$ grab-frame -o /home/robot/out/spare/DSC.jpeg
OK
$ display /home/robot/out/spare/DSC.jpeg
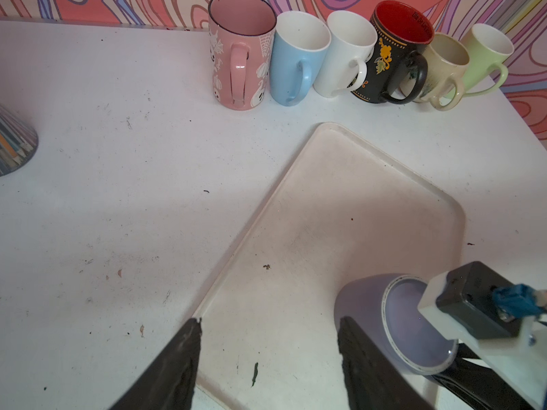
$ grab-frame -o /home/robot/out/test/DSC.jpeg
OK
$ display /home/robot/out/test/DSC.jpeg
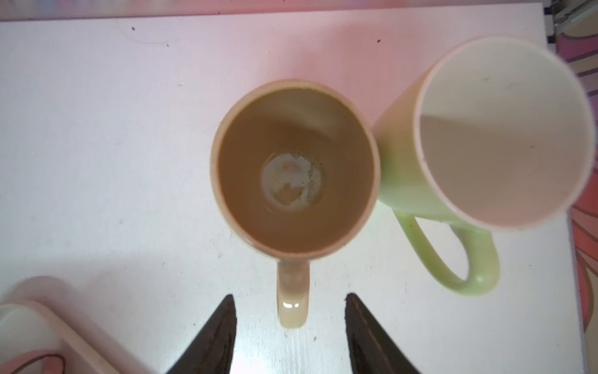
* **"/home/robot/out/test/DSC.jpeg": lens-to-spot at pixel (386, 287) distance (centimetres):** 18.9
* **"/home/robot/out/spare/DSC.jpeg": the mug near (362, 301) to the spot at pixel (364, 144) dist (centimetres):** 24.8
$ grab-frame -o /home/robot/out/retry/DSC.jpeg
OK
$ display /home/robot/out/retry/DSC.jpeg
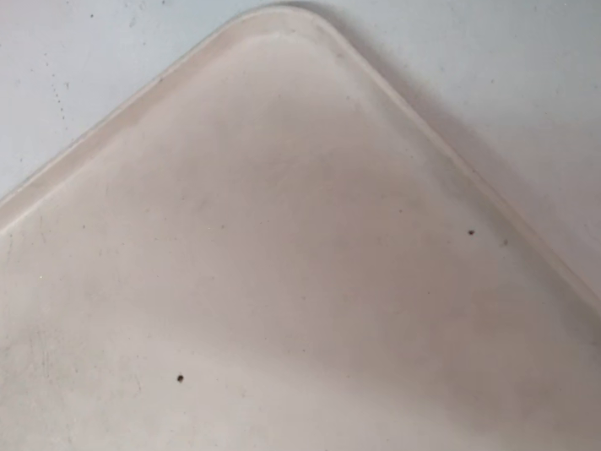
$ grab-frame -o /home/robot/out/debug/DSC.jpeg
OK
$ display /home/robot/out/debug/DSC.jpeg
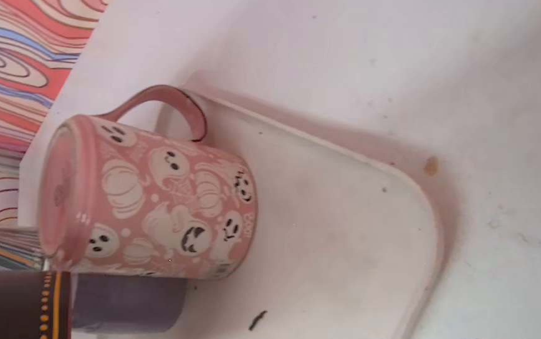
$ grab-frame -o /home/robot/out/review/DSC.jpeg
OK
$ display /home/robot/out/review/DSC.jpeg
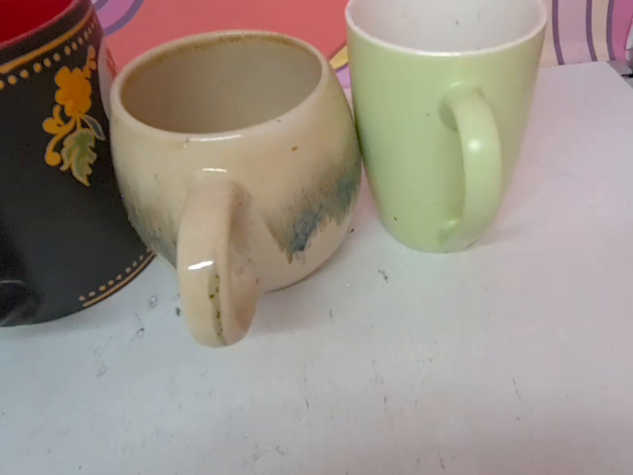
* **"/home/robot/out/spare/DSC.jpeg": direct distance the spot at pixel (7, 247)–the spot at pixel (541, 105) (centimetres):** 98.5
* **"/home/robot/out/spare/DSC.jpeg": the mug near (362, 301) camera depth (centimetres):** 23.5
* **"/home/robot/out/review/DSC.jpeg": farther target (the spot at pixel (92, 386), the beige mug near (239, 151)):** spot at pixel (92, 386)
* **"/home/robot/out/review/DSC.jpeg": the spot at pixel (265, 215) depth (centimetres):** 19.6
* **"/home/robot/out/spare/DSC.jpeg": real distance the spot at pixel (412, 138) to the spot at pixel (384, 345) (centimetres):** 35.8
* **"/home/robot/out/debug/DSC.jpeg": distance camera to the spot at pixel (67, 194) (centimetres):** 21.8
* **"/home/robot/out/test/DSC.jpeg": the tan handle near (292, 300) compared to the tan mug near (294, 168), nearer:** tan handle
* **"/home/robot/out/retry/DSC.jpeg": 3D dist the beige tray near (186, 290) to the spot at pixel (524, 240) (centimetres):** 12.1
